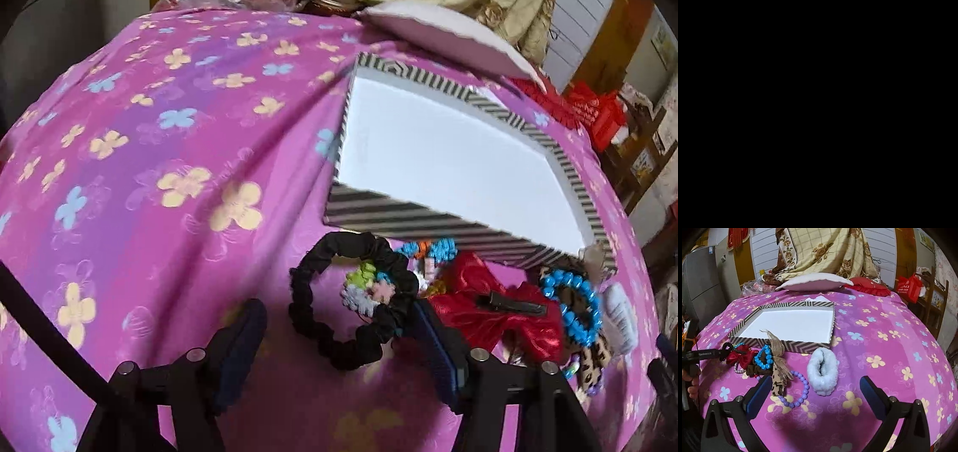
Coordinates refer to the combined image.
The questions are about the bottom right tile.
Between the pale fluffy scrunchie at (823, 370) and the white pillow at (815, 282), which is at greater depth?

The white pillow

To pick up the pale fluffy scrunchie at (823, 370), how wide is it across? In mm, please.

47 millimetres

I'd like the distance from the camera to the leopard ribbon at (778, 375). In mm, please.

163 millimetres

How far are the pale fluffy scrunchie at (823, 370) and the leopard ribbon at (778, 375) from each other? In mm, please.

75 millimetres

